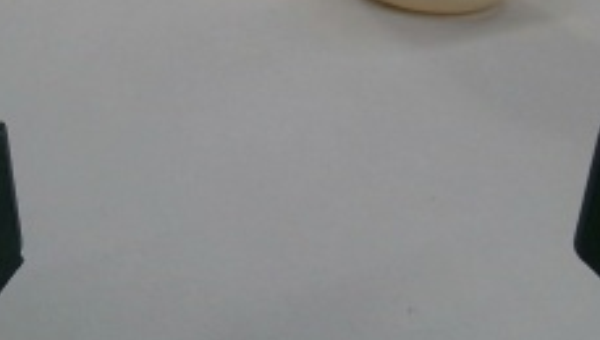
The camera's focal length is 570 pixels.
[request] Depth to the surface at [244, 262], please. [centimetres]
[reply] 18.0 cm
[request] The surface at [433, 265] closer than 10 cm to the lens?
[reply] no
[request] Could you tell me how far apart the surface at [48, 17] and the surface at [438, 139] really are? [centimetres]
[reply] 23.3 cm
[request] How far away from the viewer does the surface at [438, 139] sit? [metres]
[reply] 0.241 m
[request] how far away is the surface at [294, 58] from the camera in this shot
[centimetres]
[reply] 29.2 cm
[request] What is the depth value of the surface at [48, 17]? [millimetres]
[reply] 318 mm
